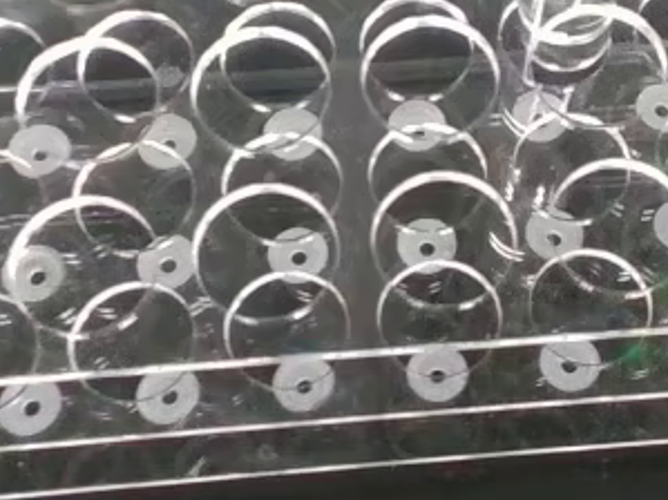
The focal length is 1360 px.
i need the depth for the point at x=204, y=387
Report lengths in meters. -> 0.247 meters
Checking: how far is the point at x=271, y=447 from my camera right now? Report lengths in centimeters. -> 24.6 centimeters
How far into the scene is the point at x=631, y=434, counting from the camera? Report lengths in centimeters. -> 24.3 centimeters
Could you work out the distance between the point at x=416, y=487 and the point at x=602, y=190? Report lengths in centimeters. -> 6.3 centimeters
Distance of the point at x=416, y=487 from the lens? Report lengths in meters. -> 0.244 meters
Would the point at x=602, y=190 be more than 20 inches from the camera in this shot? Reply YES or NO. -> NO
